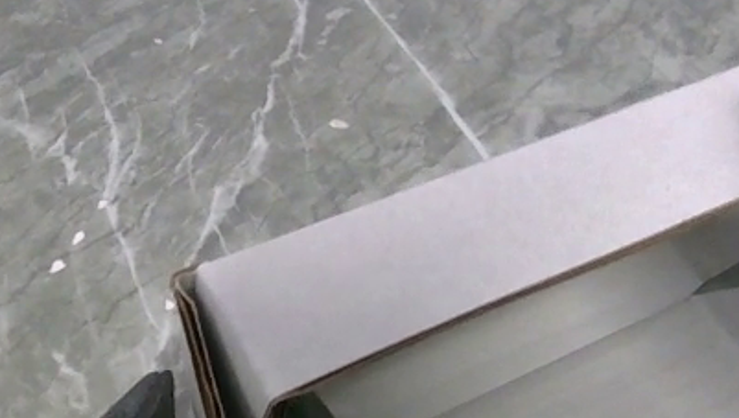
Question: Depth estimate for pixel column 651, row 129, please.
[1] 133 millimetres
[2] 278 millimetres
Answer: [1] 133 millimetres

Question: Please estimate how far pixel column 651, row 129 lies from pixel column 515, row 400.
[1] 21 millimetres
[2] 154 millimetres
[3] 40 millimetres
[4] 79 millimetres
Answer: [4] 79 millimetres

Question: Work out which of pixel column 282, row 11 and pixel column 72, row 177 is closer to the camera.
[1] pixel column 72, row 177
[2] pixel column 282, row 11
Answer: [1] pixel column 72, row 177

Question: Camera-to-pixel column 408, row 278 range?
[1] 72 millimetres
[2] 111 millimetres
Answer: [2] 111 millimetres

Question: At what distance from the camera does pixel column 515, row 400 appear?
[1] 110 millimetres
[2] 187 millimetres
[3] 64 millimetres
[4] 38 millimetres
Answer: [2] 187 millimetres

